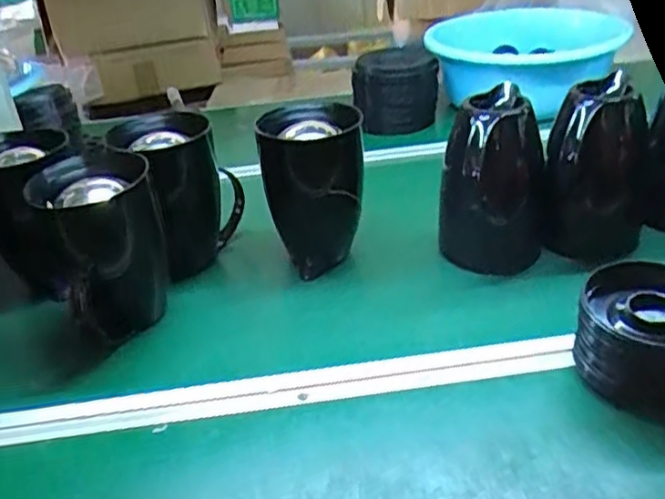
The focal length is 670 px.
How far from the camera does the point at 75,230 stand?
76.8cm

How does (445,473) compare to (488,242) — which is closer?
(445,473)

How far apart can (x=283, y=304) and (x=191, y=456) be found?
0.262m

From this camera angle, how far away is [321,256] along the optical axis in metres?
0.864

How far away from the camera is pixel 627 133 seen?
82.3 centimetres

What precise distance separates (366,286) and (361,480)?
31.0cm

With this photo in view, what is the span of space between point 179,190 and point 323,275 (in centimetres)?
23.5

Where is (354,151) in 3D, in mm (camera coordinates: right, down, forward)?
(28, -121, 832)

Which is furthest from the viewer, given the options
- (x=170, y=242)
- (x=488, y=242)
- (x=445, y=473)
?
(x=170, y=242)

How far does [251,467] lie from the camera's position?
595mm

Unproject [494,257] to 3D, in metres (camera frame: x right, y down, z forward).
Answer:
(0.204, 0.010, 0.848)

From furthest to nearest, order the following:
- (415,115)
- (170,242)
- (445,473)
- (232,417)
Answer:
(415,115), (170,242), (232,417), (445,473)

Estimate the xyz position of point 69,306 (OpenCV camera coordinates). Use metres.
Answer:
(-0.322, 0.070, 0.823)

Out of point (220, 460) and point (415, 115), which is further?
point (415, 115)

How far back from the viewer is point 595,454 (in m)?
0.586

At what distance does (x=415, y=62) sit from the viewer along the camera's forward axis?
127.8cm

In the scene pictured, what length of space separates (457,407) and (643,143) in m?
0.445

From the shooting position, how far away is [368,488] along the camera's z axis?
1.860ft

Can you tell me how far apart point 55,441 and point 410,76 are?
930mm

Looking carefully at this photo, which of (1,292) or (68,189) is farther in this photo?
(1,292)

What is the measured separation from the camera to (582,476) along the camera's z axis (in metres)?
0.568

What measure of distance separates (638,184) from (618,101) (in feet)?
0.393

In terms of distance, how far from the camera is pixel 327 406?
0.654m
